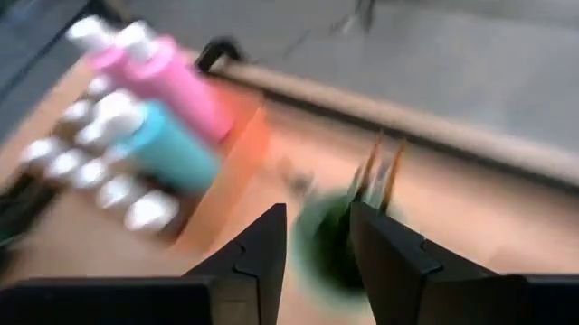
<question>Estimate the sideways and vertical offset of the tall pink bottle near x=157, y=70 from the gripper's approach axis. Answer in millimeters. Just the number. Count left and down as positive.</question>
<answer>[138, -41]</answer>
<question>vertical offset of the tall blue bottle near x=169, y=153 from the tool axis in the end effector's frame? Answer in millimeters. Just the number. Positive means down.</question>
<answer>28</answer>
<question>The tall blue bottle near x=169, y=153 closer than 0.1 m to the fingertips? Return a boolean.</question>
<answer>false</answer>
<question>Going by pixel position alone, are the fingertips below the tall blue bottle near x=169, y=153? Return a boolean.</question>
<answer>true</answer>
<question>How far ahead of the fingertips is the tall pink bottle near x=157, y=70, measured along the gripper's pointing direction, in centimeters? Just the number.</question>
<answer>18.7</answer>
